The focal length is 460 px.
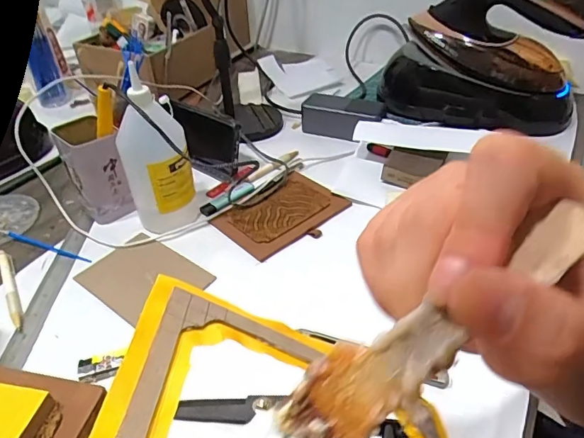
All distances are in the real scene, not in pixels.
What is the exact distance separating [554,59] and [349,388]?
0.886 meters

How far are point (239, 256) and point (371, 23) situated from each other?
2.357 feet

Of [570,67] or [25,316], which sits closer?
[25,316]

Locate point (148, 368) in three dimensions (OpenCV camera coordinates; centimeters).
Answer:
(-4.7, 4.9, 15.3)

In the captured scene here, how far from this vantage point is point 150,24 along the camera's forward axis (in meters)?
0.946

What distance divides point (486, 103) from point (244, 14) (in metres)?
0.601

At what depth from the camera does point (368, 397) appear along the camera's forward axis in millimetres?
129

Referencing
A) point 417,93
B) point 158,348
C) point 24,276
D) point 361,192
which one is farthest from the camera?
point 417,93

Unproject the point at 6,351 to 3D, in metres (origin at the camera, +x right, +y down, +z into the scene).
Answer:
(-0.284, 0.132, 0.460)

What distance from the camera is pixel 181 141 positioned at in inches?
21.38

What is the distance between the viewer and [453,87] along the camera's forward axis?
0.788m

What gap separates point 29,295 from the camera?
1.686 ft

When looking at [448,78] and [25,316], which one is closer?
[25,316]

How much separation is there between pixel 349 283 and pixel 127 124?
313 mm

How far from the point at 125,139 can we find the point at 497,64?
60.2 centimetres

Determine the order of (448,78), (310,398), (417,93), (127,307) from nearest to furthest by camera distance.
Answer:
(310,398)
(127,307)
(448,78)
(417,93)

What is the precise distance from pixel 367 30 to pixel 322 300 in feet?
2.511

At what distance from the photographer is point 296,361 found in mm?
192

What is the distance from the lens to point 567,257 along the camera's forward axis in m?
0.133

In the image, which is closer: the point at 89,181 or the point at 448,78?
the point at 89,181

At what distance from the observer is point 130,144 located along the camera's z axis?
52.6 cm

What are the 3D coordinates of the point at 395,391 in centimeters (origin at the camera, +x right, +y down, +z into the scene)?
(2.9, 4.8, 12.8)
